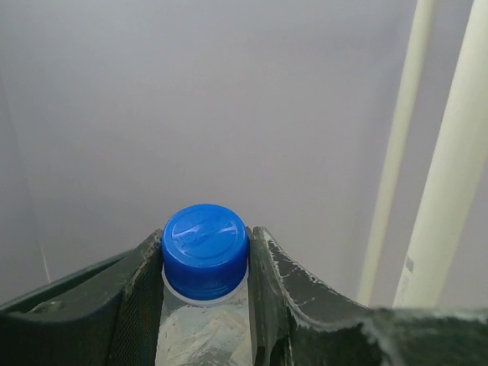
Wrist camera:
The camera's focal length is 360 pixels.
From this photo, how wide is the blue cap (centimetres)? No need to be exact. About 3 centimeters.
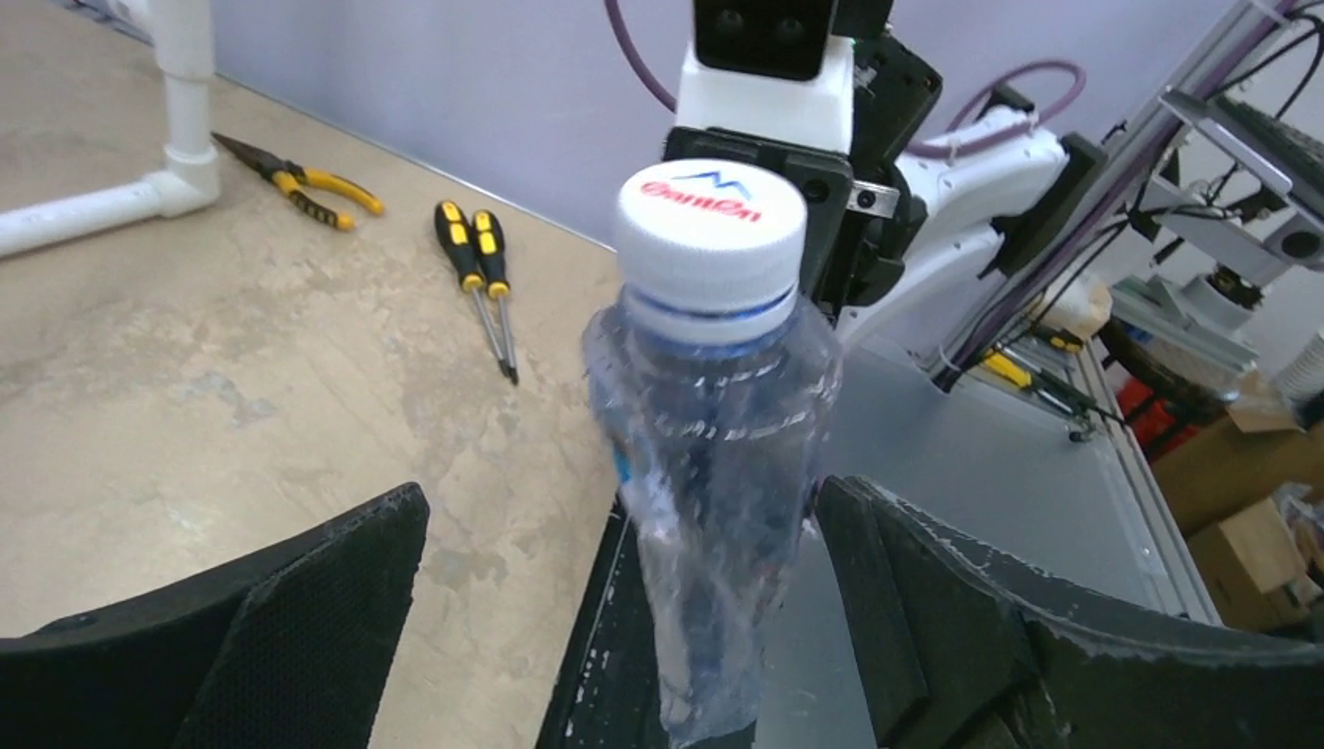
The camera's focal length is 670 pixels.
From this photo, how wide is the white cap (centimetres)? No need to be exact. About 3 centimeters.
